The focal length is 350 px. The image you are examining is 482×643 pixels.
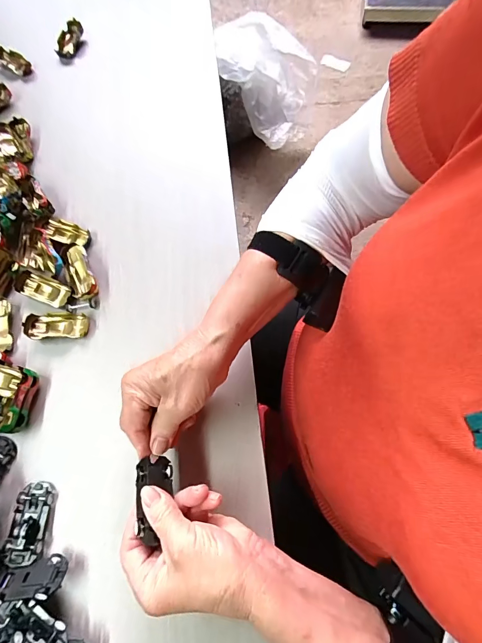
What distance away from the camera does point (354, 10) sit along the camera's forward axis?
69.81 inches

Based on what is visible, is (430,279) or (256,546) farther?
(256,546)

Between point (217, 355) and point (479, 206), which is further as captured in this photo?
point (217, 355)

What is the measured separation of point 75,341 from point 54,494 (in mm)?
153

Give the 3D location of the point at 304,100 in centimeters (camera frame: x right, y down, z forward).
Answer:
(24.6, -85.6, 136.8)

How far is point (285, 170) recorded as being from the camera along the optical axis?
4.684 feet

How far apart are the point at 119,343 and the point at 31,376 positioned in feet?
0.30

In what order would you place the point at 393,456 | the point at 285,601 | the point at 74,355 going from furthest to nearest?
1. the point at 74,355
2. the point at 285,601
3. the point at 393,456

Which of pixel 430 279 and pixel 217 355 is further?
pixel 217 355

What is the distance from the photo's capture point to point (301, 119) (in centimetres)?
143.7

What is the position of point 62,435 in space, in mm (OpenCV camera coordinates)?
(-184, 117, 363)

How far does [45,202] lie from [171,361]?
290 millimetres

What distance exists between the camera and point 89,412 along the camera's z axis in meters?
0.38

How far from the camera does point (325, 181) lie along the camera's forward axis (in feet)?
1.03

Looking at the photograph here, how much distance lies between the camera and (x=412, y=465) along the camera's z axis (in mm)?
193

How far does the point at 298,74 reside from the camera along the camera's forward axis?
1.25m

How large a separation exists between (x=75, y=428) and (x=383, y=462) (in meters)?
0.30

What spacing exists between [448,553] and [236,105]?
144.1 centimetres

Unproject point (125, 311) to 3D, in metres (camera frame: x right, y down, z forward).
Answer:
(-0.132, -0.012, 0.403)

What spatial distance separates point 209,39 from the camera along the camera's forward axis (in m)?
0.52

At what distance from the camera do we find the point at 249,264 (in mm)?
309

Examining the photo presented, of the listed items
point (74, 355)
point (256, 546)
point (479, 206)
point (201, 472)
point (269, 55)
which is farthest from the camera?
point (269, 55)

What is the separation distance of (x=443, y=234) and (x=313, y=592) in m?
0.26
